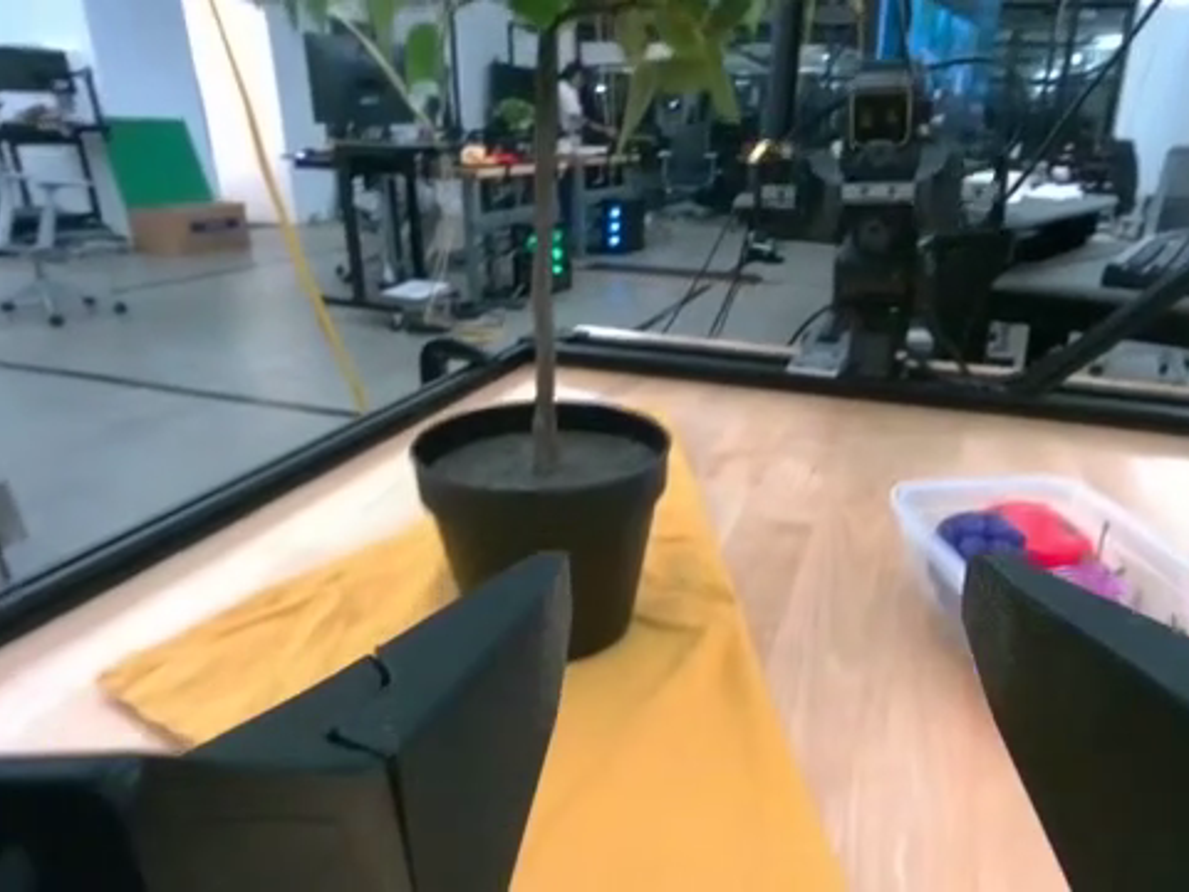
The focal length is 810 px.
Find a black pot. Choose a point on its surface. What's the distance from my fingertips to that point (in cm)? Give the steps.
Where the fingertips would meet: at (777, 593), depth ≈ 11.0 cm
Black pot: at (511, 516), depth ≈ 32.8 cm
Ahead = object depth - fingertip depth = 32.8 - 11.0 = 21.8 cm
Right of the fingertips ≈ -8.8 cm
Down from the fingertips ≈ 0.7 cm
Total distance = √(ahead² + right² + down²) = √(21.8² + (-8.8)² + 0.7²) = 23.5 cm
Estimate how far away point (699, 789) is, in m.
0.301
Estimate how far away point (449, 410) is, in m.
0.704
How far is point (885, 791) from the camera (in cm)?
30.7
